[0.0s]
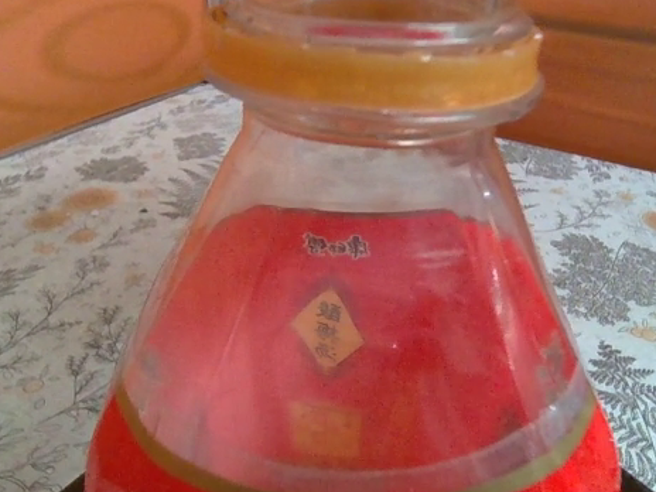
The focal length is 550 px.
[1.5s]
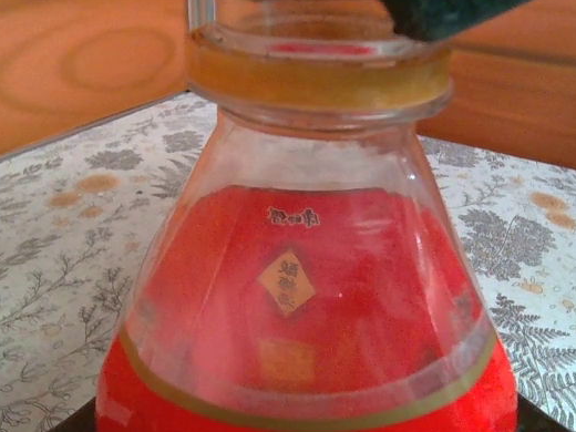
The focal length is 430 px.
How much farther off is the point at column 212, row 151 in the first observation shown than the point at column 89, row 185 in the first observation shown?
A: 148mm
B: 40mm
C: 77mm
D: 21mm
C
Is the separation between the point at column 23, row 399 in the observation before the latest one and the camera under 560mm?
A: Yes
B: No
A
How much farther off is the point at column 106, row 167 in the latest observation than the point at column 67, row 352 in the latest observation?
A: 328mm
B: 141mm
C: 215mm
C
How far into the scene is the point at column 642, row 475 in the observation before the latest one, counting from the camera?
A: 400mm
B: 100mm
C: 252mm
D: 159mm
C
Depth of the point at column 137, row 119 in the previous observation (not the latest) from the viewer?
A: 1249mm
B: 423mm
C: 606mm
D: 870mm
C
